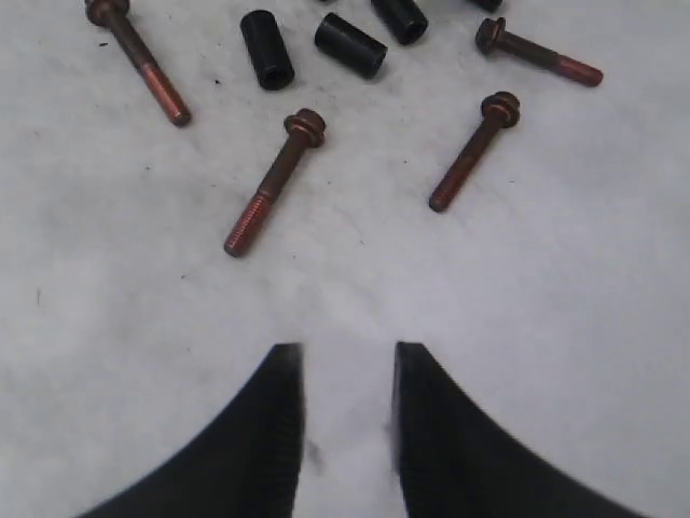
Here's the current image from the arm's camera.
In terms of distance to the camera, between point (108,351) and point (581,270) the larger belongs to point (581,270).
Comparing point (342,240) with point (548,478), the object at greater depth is point (342,240).
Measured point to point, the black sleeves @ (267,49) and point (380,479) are nineteen centimetres apart.
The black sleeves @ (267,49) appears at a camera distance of twenty-five centimetres.
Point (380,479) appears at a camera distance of twenty centimetres.
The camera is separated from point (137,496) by six centimetres.
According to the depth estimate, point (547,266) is twenty-five centimetres from the camera.
